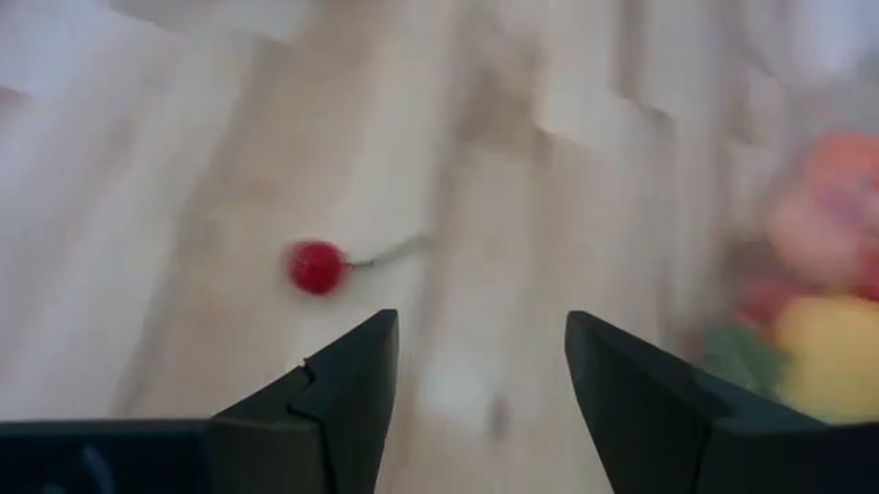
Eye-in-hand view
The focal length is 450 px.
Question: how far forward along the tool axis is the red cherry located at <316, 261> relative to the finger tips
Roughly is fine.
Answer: About 7cm.

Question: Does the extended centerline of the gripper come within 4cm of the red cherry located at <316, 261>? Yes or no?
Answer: No.

